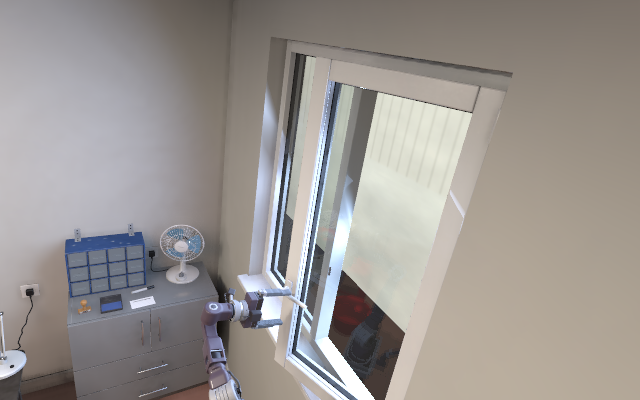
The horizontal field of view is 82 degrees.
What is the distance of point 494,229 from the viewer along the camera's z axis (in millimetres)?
806

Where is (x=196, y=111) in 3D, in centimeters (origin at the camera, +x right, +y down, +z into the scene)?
(-74.7, -53.5, 223.2)

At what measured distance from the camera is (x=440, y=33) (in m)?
0.89

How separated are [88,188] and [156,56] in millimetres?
840

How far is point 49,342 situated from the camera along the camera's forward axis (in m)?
2.35

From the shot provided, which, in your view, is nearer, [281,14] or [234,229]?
[281,14]

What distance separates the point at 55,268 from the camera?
7.184 feet

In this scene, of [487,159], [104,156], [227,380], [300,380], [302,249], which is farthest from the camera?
[104,156]

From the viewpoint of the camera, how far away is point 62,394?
242.6 cm

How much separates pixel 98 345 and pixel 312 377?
135.1 cm

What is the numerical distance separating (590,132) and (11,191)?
2.45 meters

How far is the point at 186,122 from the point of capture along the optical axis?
2.23 meters

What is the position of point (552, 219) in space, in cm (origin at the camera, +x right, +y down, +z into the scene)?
(44.2, 3.7, 70.2)

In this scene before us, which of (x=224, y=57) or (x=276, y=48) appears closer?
(x=276, y=48)

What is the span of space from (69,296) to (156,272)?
492 millimetres

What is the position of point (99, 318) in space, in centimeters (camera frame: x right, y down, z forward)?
(-121.0, 65.0, 202.6)

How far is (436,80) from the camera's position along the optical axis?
91.8 centimetres

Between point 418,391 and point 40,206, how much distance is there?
6.949 ft

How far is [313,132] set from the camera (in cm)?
120.2

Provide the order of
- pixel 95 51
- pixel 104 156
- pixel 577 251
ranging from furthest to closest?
pixel 104 156 → pixel 95 51 → pixel 577 251

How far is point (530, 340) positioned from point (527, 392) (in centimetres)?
11.4

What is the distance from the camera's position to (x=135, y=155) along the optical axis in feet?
7.09

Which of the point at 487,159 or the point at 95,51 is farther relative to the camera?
the point at 95,51
